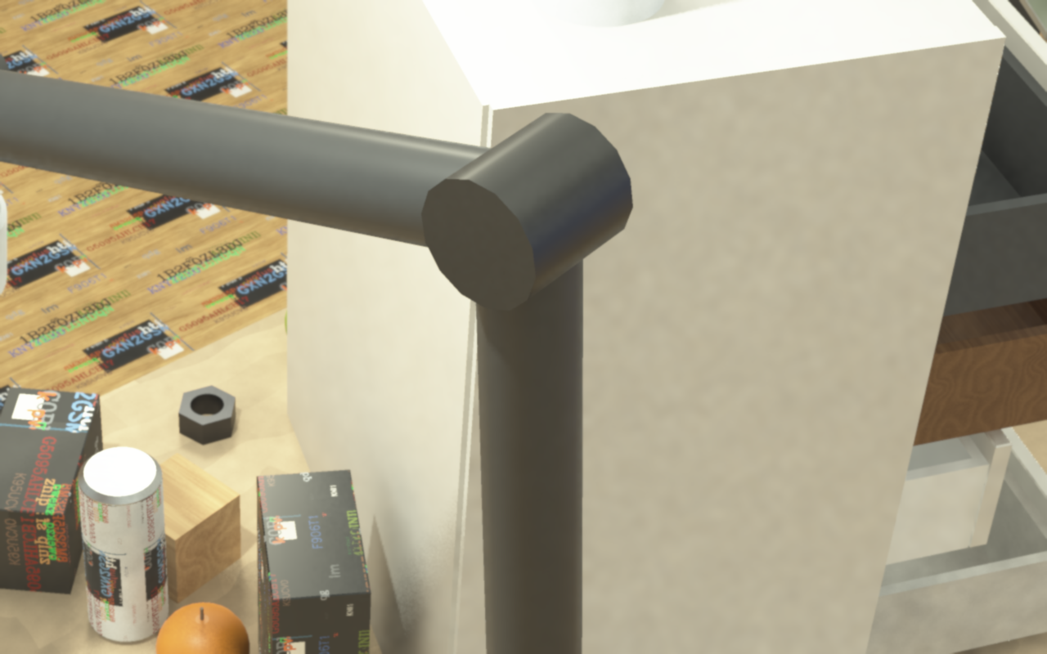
Q: When you look at this picture and think about how far things are from the camera, which would you say is nearer, the nut seen at (207, 405) or the can seen at (123, 544)?
A: the can
Q: How far away does the box seen at (43, 486) sit from the point where this was shot, in m?
A: 1.57 m
Q: Distance of the point at (973, 626) from the lens, in m?
A: 1.58 m
Q: If you stretched a string from the box seen at (43, 486) straight to the can seen at (123, 544), how long would it be, in m?
A: 0.10 m
Q: Give the 3D distance separating the nut seen at (207, 405) and the point at (1011, 571). I need it in m.
A: 0.59 m
Q: the depth at the point at (180, 635), in m?
A: 1.51 m
Q: The point at (847, 354) and the point at (478, 635): distance, in m?
A: 0.27 m
Q: Let me know the depth of the point at (1011, 571). I need it in m.
A: 1.56 m
